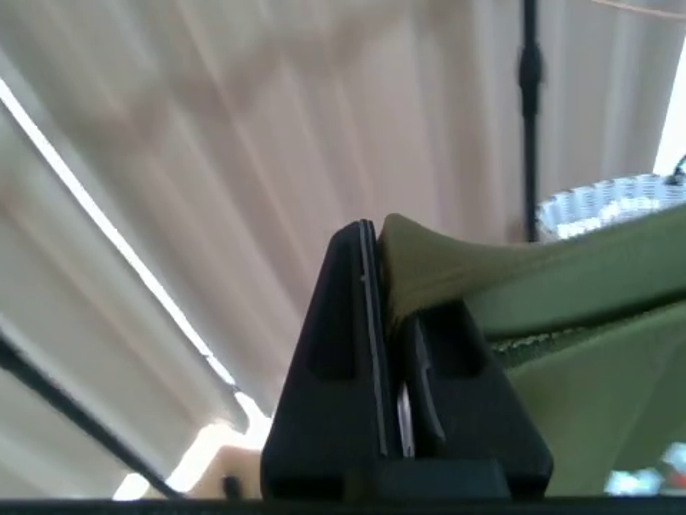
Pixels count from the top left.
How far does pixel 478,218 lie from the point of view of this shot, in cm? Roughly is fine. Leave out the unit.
117
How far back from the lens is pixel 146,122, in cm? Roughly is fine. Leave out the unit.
71
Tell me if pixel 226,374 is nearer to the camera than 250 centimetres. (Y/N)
Y
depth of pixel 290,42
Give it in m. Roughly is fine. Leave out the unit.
0.73
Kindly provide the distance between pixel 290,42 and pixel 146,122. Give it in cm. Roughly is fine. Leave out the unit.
26
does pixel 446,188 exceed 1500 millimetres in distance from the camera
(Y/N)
N
